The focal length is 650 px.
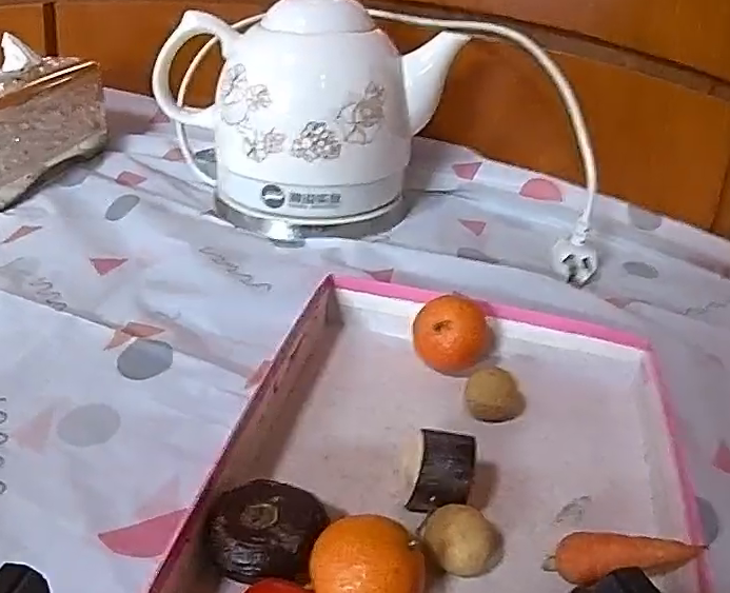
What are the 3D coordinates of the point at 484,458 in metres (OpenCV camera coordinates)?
(0.055, 0.073, 0.285)

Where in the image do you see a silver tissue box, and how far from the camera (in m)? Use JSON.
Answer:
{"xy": [6, 134], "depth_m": 0.476}

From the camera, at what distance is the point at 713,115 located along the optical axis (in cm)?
48.0

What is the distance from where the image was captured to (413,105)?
0.47 m

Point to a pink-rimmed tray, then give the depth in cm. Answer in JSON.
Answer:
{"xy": [273, 381], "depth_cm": 28.4}

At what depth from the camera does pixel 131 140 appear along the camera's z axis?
0.62 m

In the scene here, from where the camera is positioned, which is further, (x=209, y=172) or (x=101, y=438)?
(x=209, y=172)

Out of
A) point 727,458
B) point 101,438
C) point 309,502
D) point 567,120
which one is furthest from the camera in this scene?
point 567,120

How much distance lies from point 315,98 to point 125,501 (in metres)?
0.29

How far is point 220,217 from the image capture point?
0.49m

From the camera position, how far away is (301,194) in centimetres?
45.2

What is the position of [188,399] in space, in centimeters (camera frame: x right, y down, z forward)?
(-8.6, 5.0, 30.4)

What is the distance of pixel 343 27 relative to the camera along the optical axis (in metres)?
0.43

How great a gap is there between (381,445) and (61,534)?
0.478 feet

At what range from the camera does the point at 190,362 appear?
32.7cm

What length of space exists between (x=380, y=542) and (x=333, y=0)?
38.0 centimetres

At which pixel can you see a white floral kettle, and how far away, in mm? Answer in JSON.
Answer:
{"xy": [310, 118], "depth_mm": 424}

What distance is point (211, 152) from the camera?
569 millimetres

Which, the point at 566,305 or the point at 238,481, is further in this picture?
the point at 566,305

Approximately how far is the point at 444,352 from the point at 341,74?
0.694ft
